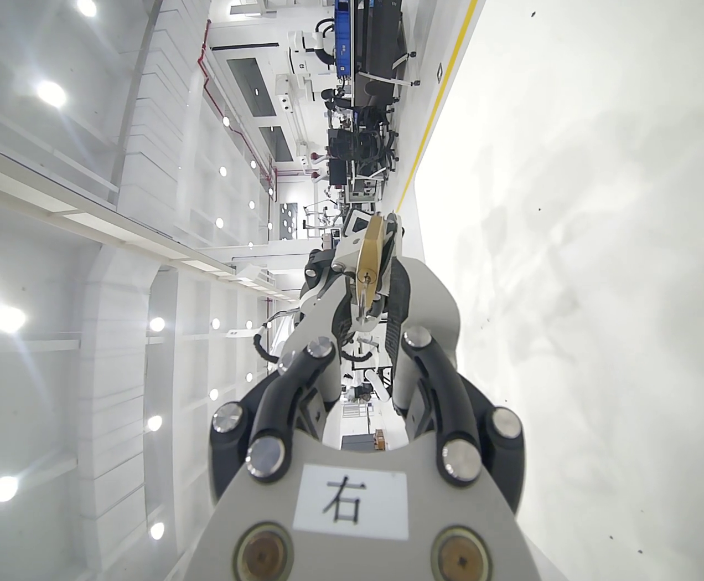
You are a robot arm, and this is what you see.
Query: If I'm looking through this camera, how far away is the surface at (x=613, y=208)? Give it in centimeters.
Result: roughly 15.7cm
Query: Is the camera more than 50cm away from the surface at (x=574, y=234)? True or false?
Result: false
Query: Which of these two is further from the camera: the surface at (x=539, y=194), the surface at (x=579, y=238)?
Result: the surface at (x=539, y=194)
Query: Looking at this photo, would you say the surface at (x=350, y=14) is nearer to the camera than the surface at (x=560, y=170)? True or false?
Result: false
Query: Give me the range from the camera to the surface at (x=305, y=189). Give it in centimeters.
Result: roughly 636.9cm
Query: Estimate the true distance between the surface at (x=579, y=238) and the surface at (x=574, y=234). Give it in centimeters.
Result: roughly 0.5cm
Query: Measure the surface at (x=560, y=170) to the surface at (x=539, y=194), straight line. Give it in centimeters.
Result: roughly 2.9cm
